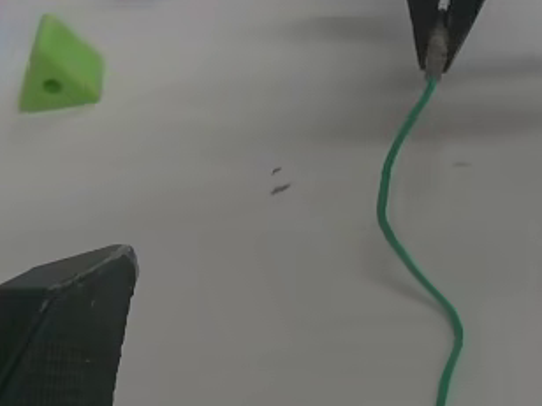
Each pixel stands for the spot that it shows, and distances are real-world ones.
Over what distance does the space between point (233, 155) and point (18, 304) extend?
0.184 metres

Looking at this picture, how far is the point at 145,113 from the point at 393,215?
0.114m

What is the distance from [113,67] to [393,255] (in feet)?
0.528

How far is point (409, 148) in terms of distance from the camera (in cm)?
24.6

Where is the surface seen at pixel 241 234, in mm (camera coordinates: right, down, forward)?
(-10, 10, 229)

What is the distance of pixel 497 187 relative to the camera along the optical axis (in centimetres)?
22.8

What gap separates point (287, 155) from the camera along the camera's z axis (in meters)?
0.252

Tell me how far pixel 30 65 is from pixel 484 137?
6.98 inches

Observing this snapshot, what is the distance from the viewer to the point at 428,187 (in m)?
0.232

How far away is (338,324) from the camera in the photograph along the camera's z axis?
0.199 metres

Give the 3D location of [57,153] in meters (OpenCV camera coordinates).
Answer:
(-0.082, -0.019, 0.273)

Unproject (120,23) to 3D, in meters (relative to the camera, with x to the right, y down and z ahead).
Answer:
(-0.071, -0.085, 0.333)

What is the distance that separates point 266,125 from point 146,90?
0.059m

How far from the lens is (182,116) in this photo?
0.277m

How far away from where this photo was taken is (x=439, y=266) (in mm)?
208

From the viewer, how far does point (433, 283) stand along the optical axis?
0.204m

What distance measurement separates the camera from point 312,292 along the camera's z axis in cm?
20.9
